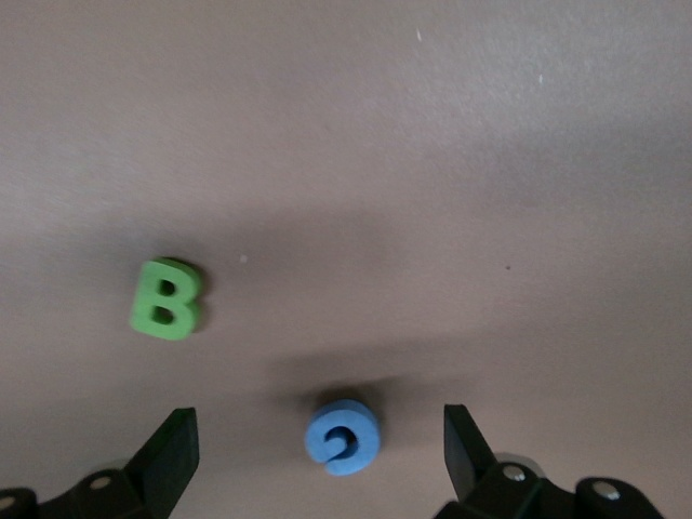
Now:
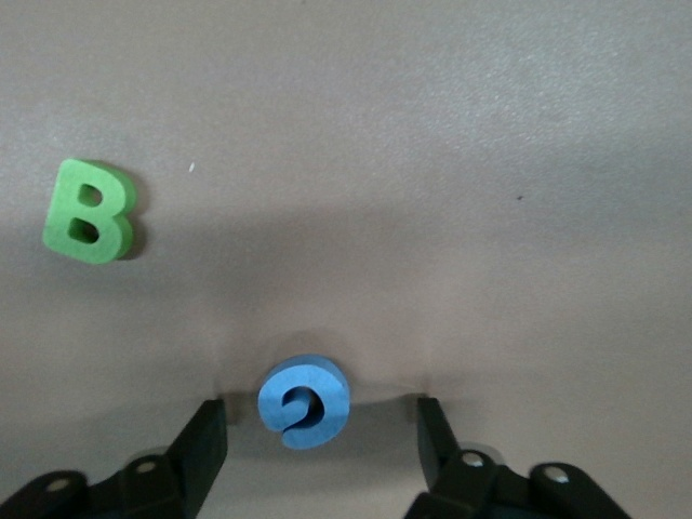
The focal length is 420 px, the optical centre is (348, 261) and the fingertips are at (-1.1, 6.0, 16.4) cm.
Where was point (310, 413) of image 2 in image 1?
[348, 447]
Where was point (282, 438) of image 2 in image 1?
[326, 467]
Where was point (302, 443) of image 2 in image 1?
[342, 470]
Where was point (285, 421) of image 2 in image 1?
[328, 453]
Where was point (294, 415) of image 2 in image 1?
[335, 449]
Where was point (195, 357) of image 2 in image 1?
[251, 406]
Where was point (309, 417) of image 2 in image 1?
[347, 450]
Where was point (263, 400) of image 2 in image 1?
[309, 439]
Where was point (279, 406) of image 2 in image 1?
[322, 442]
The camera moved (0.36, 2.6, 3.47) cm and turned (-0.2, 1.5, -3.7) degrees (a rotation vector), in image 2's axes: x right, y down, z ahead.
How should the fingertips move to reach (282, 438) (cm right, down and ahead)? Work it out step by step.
Match in image 1: (326, 467)
Lens distortion: small
Without the rotation = (326, 467) rotated by (0.2, -1.5, 3.7) degrees = (302, 463)
Shift in y = 463 - 438 = 25 px
Pixels from centre = 463 - 261 = 202 px
Depth = (focal length * move down - pixels from centre * move ahead) / shift = (420 * 2.6 - 202 * 3.47) / 25 = (1092 - 700.94) / 25 = 391.06 / 25 = 15.6 cm
Right of the camera = (x - centre x) * depth / focal length = (282 - 348) * 15.6 / 420 = -2.5 cm
Down from the camera = (y - centre y) * depth / focal length = (438 - 261) * 15.6 / 420 = 6.6 cm
Offset = (right, down, depth) - fingertips = (-2.5, 6.6, 15.6) - (-1.1, 6.0, 16.4) = (-1.4, 0.6, -0.8) cm
If I closed now, would that point be between the fingertips? yes
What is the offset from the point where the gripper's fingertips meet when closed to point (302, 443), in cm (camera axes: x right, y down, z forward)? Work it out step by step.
Match in image 1: (342, 470)
Lens distortion: small
Without the rotation = (342, 470) rotated by (0.2, -1.5, 3.7) degrees = (318, 467)
Shift in y = 467 - 443 = 24 px
Pixels from centre = 467 - 261 = 206 px
Depth = (focal length * move down - pixels from centre * move ahead) / shift = (420 * 2.6 - 206 * 3.47) / 24 = (1092 - 714.82) / 24 = 377.18 / 24 = 15.7 cm
Right of the camera = (x - centre x) * depth / focal length = (302 - 348) * 15.7 / 420 = -1.7 cm
Down from the camera = (y - centre y) * depth / focal length = (443 - 261) * 15.7 / 420 = 6.8 cm
Offset = (right, down, depth) - fingertips = (-1.7, 6.8, 15.7) - (-1.1, 6.0, 16.4) = (-0.6, 0.8, -0.7) cm
If I closed now, would that point be between the fingertips? yes
